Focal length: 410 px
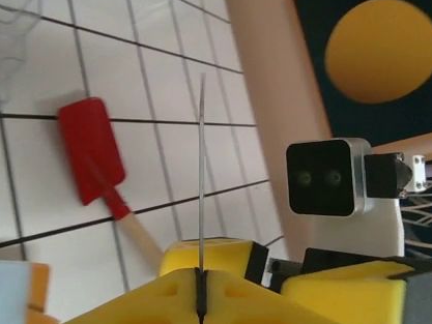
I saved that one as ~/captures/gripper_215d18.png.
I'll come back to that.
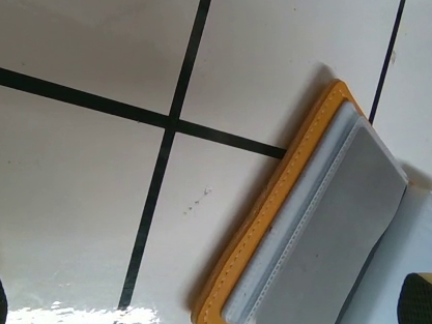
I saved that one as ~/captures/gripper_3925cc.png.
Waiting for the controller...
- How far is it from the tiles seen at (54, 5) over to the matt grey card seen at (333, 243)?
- From the tiles seen at (54, 5) to the matt grey card seen at (333, 243) it is 13.4 cm.
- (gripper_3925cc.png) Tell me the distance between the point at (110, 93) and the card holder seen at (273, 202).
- Measured in 3D, the distance from the point at (110, 93) to the card holder seen at (273, 202) is 7.1 cm.
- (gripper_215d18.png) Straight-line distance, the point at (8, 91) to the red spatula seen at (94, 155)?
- Measured in 3D, the distance from the point at (8, 91) to the red spatula seen at (94, 155) is 9.4 cm.
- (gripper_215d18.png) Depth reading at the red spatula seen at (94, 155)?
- From where the picture was taken, the red spatula seen at (94, 155) is about 37.9 cm away.
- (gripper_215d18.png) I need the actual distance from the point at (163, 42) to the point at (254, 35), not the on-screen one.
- Measured point to point, the point at (163, 42) and the point at (254, 35) are 30.9 cm apart.
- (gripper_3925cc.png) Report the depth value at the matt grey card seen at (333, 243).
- Along the camera's viewing axis, the matt grey card seen at (333, 243) is 16.9 cm out.
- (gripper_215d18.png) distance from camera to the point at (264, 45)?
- From where the picture was taken, the point at (264, 45) is about 79.3 cm away.
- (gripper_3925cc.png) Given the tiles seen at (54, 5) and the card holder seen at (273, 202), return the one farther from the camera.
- Seen from the camera, of the tiles seen at (54, 5) and the card holder seen at (273, 202) the further one is the card holder.
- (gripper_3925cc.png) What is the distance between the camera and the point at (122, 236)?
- The estimated depth of the point at (122, 236) from the camera is 12.3 cm.
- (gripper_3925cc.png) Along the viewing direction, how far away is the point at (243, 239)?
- The image puts the point at (243, 239) at a depth of 14.5 cm.
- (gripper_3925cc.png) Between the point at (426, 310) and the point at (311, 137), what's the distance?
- The actual distance between the point at (426, 310) and the point at (311, 137) is close to 7.8 cm.
